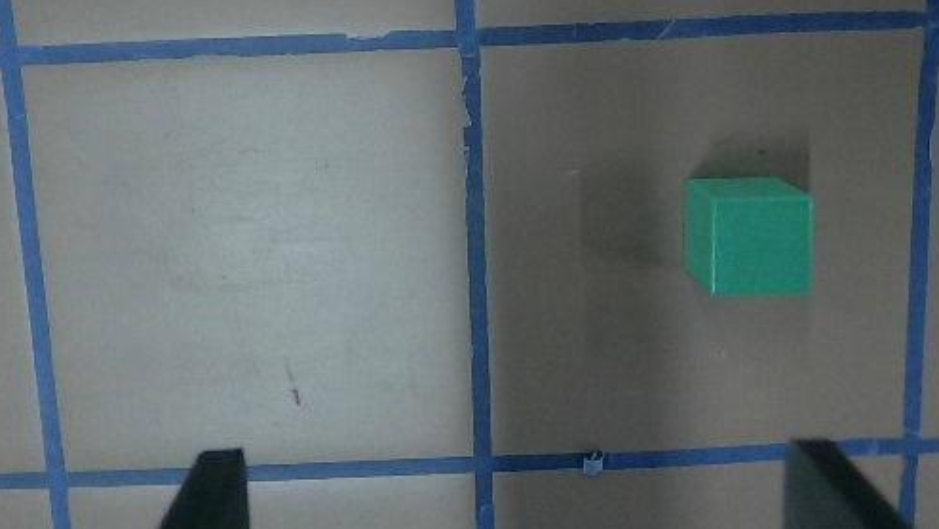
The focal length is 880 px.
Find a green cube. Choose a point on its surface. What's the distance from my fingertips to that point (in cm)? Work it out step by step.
Where the fingertips would meet: pixel (508, 464), depth ≈ 16.0 cm
Green cube: pixel (749, 229), depth ≈ 42.4 cm
Ahead = object depth - fingertip depth = 42.4 - 16.0 = 26.4 cm
Right of the fingertips ≈ 13.6 cm
Down from the fingertips ≈ -1.8 cm
Total distance = sqrt(ahead^2 + right^2 + down^2) = sqrt(26.4^2 + 13.6^2 + (-1.8)^2) = 29.8 cm
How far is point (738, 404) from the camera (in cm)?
49.1
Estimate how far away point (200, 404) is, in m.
0.491
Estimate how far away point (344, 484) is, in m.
0.498
